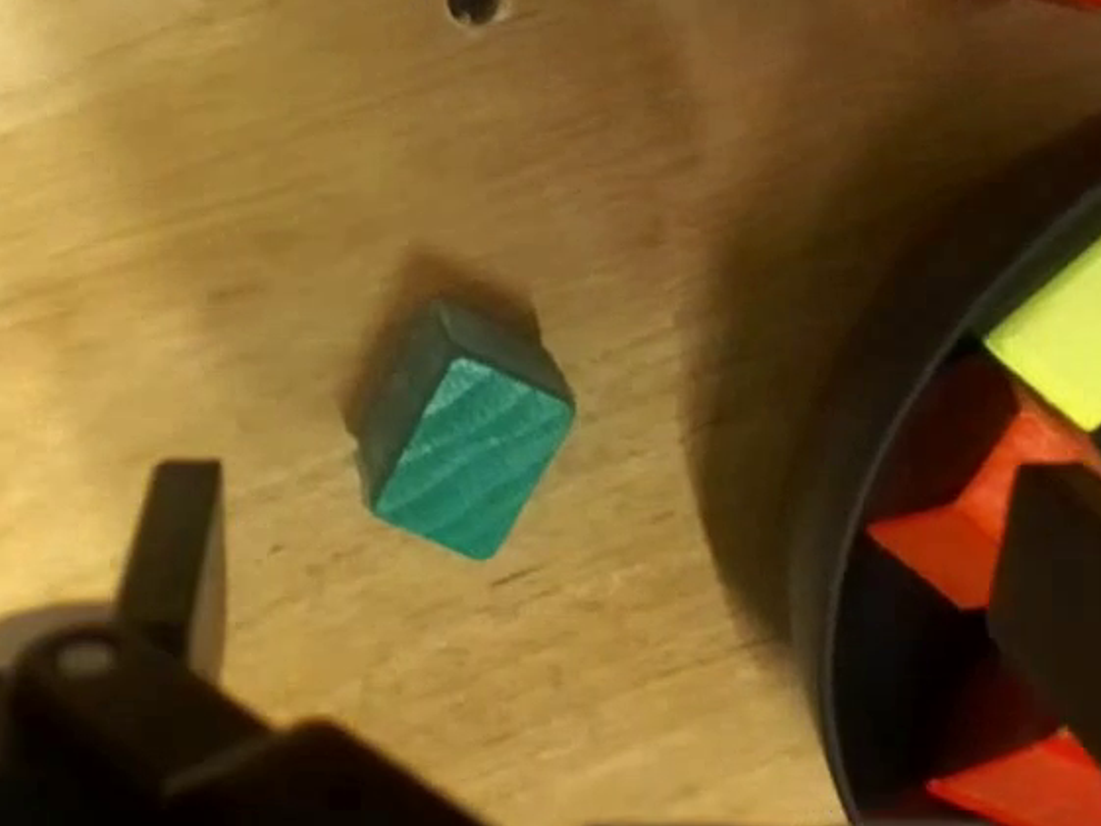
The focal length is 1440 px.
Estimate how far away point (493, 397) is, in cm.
23.5
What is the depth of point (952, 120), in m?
0.260
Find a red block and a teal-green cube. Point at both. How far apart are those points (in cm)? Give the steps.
Red block: pixel (984, 428), depth ≈ 24.5 cm
Teal-green cube: pixel (470, 409), depth ≈ 23.6 cm
Offset in the image plane ≈ 8.8 cm
Depth offset = 24.5 - 23.6 = 0.9 cm
Total distance = sqrt(offset in the image plane^2 + depth offset^2) = sqrt(8.8^2 + 0.9^2) = 8.8 cm
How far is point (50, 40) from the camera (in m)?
0.244
